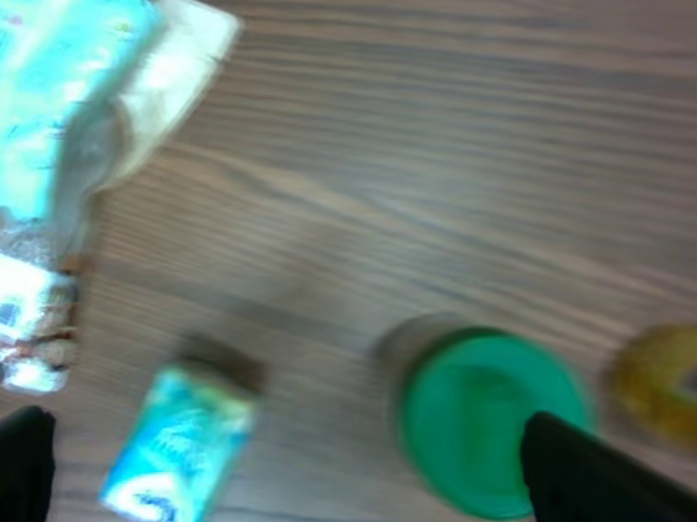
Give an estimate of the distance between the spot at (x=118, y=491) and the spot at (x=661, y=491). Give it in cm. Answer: 23.1cm
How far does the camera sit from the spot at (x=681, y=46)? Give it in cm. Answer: 27.1cm
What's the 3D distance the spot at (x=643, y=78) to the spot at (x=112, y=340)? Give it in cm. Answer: 31.9cm
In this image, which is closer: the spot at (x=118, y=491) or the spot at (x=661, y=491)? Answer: The spot at (x=661, y=491)
